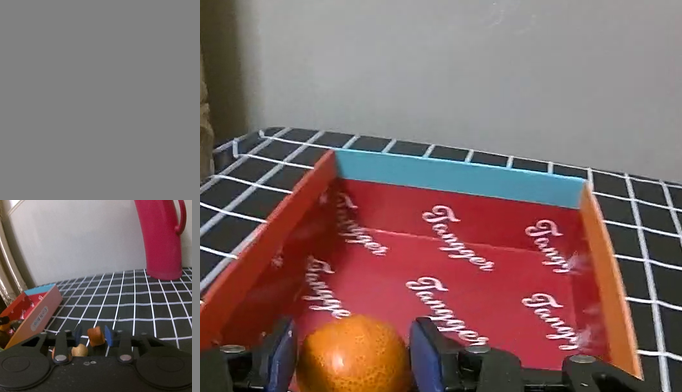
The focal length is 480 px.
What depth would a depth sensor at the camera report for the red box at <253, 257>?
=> 20.6cm.
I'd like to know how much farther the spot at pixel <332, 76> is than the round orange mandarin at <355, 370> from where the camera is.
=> 38.0cm.
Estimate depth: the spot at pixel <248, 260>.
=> 20.3cm.
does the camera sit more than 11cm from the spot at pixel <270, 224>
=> Yep.
